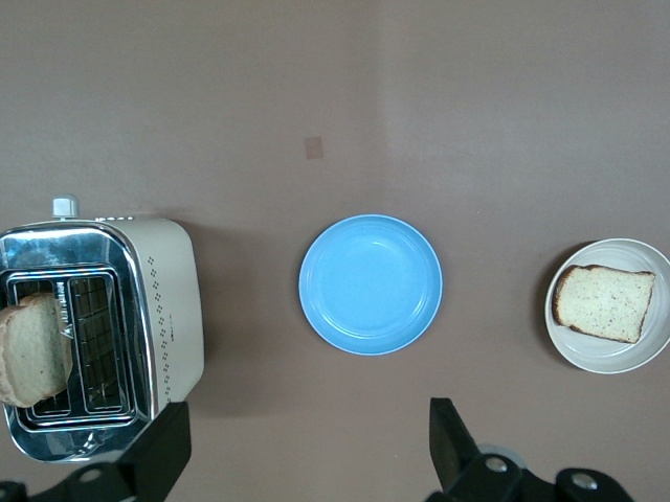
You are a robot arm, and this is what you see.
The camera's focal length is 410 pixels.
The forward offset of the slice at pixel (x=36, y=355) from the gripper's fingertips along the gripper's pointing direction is 219 mm.
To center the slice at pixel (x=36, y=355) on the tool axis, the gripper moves 282 mm to the left and 54 mm down.
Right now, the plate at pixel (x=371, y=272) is 418 mm from the gripper tips.
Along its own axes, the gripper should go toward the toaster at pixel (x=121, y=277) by 202 mm to the left and 20 mm up.
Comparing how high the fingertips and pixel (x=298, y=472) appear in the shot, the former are higher.
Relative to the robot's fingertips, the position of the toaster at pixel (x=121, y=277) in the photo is higher.
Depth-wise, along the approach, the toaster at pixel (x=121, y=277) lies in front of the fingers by 233 mm.
